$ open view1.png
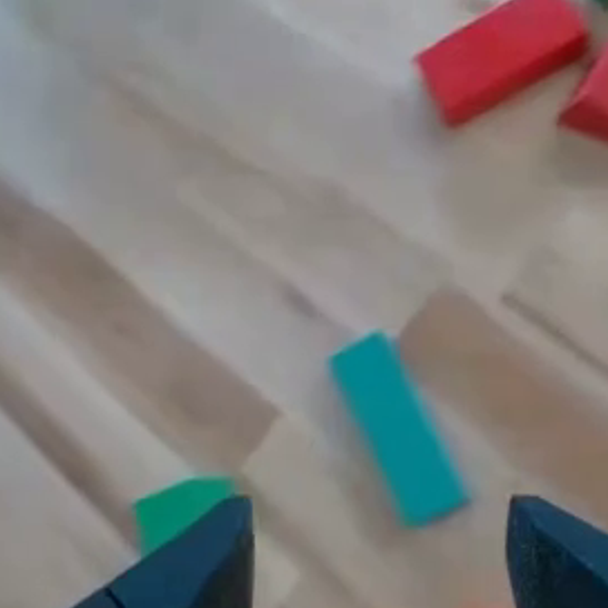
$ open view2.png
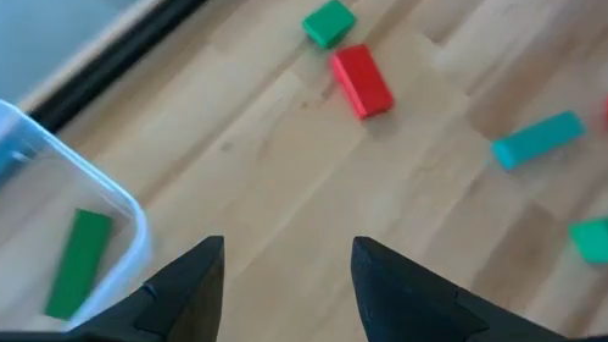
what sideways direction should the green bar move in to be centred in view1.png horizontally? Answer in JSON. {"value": "left"}
